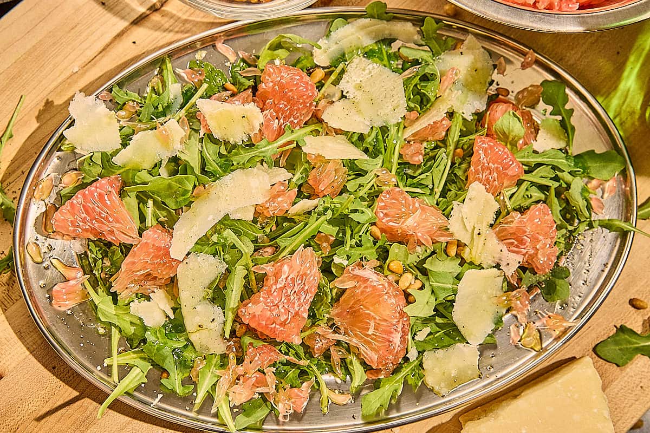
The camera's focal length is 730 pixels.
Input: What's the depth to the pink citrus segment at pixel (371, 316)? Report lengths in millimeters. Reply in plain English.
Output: The distance between the lens and the pink citrus segment at pixel (371, 316) is 457 mm.
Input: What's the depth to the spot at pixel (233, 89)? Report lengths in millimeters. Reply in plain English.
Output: The distance between the lens and the spot at pixel (233, 89) is 490 mm.
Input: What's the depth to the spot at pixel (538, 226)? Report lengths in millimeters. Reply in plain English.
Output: The distance between the lens and the spot at pixel (538, 226) is 470 mm.
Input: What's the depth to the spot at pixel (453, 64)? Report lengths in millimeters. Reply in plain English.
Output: The distance between the lens and the spot at pixel (453, 64) is 485 mm.
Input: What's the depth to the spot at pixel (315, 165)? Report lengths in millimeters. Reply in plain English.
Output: The distance between the lens and the spot at pixel (315, 165) is 473 mm.
